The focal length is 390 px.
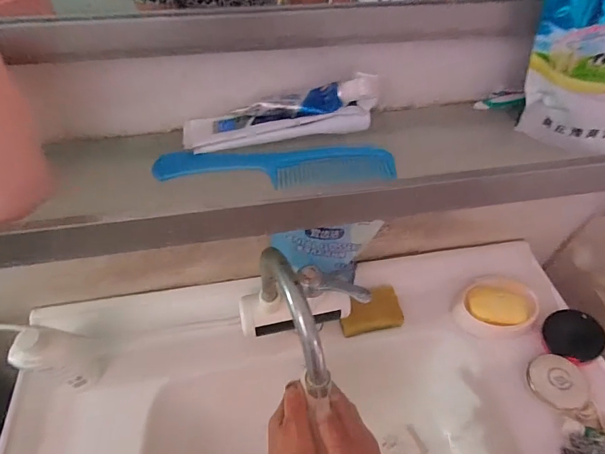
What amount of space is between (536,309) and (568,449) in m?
0.185

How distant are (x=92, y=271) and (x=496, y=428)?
0.600 m

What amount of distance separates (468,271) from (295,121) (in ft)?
1.488

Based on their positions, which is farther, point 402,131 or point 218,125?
point 402,131

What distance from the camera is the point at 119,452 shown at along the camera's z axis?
1.594ft

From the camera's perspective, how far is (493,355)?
0.550 meters

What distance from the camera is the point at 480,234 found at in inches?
25.56

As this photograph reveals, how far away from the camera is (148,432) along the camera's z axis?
50.0 cm

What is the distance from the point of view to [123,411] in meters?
0.513

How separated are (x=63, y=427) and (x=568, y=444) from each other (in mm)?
638

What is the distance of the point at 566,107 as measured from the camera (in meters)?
0.336

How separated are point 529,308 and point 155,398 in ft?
1.813

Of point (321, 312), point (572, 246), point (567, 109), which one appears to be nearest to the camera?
point (567, 109)

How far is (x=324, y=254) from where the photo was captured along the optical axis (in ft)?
1.679

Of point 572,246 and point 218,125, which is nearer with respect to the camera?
point 218,125

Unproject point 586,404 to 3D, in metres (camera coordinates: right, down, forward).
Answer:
(0.375, 0.234, 0.510)

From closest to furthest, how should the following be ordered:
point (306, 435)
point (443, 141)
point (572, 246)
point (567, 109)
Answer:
point (567, 109), point (306, 435), point (443, 141), point (572, 246)

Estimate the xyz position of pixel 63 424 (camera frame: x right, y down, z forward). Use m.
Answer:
(-0.311, 0.256, 0.502)

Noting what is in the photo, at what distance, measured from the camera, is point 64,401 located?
512 millimetres

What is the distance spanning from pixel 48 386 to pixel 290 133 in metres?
0.465

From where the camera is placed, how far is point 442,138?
42.8 cm

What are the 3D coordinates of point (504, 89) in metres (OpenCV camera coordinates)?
(0.213, -0.144, 0.407)

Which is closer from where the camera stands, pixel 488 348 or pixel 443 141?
pixel 443 141
